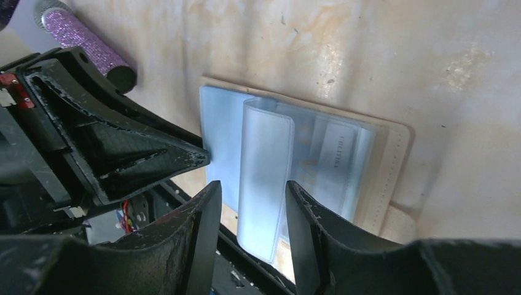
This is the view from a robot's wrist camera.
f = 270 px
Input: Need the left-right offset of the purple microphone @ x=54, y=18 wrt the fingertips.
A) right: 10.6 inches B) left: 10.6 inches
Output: B)
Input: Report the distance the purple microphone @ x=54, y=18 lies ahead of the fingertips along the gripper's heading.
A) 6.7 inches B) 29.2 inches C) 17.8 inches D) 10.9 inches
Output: D)
